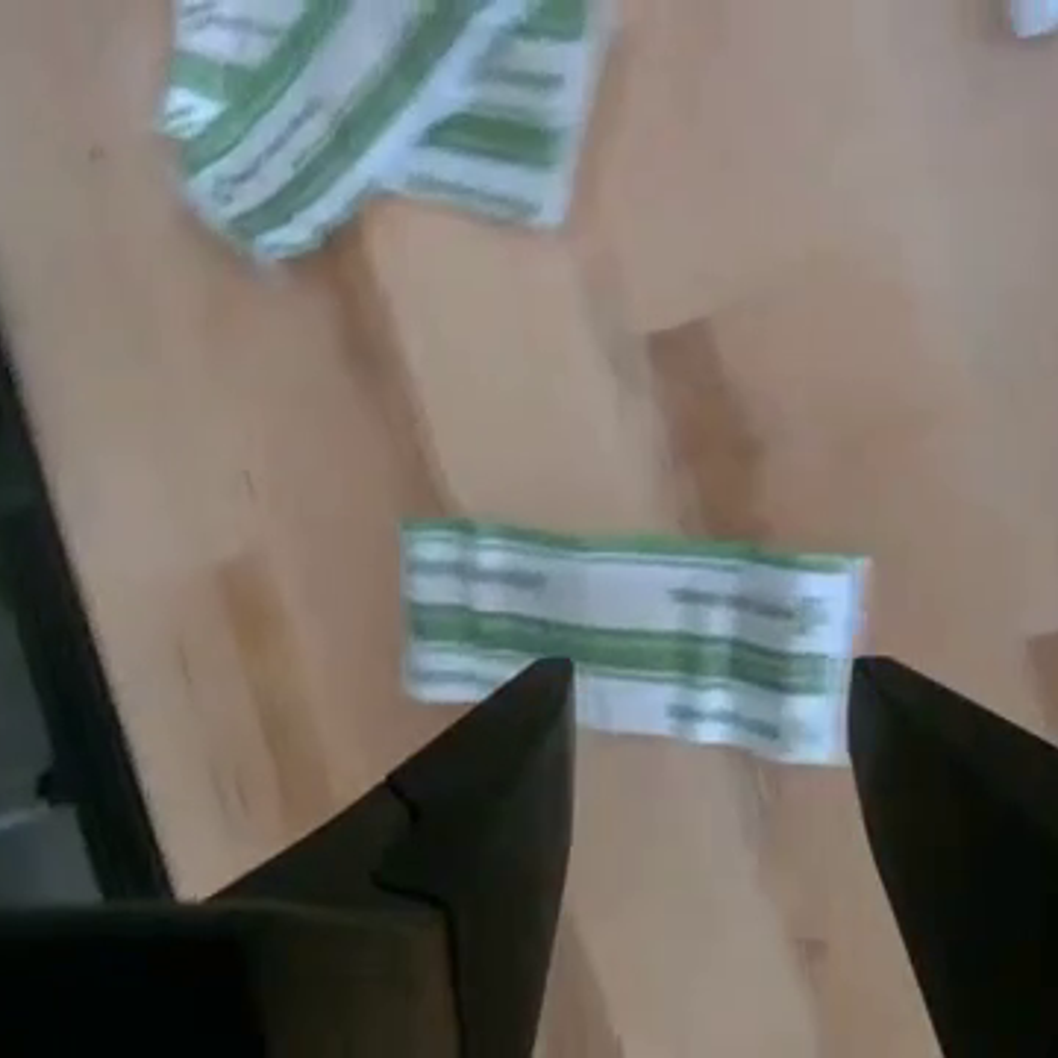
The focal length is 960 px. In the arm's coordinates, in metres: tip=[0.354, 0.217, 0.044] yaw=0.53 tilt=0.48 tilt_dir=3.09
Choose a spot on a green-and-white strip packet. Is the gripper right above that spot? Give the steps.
Green-and-white strip packet: pixel (706, 630)
Where the gripper would land: (816, 622)
Gap right in the picture: about -0.018 m
Gap up in the picture: about -0.002 m
Picture right, in the arm's axes = (cos(yaw), sin(yaw)) = (cos(0.53), sin(0.53)) = (0.863, 0.506)
Picture up, in the arm's axes = (-sin(yaw), cos(yaw)) = (-0.506, 0.863)
Move = gap right * picture right + gap up * picture up = -0.018 * (0.863, 0.506) + (-0.002) * (-0.506, 0.863) = (-0.015, -0.011) m
Target = tip + move = (0.354, 0.217) + (-0.015, -0.011) = (0.339, 0.206) m
Length of the move = sqrt((-0.015)^2 + (-0.011)^2) = 0.019 m
Lined up (within 0.02 m)? 0.019 < 0.02, so yes
